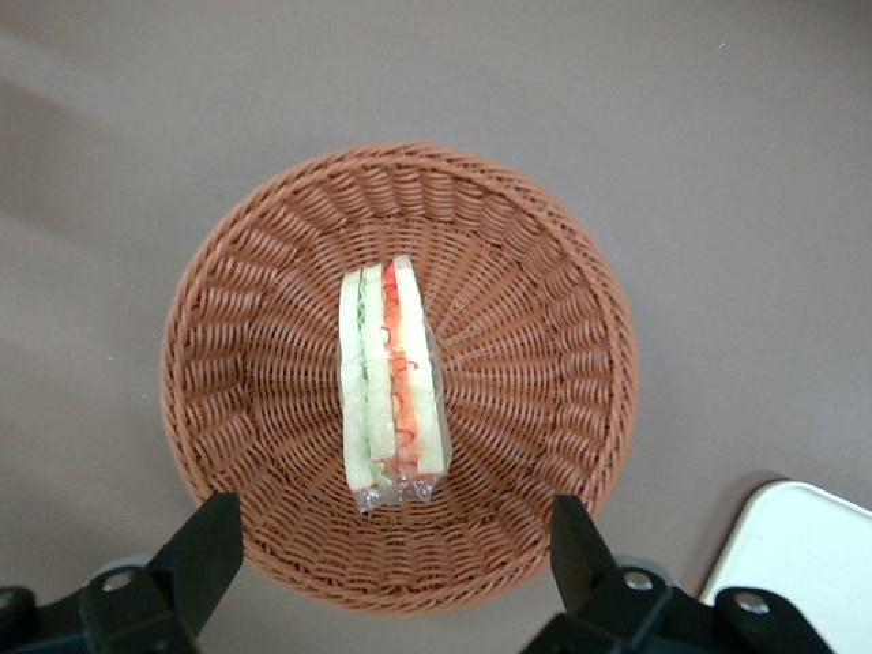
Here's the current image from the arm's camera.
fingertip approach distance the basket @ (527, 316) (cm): 20.6
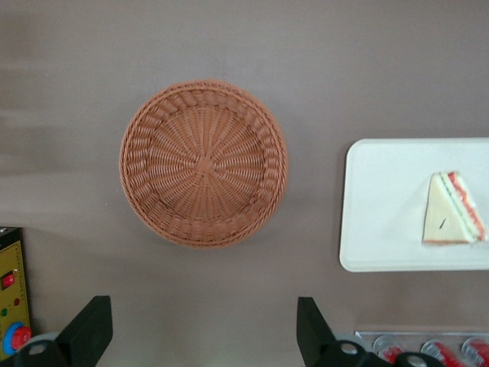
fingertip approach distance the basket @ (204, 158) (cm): 43.8
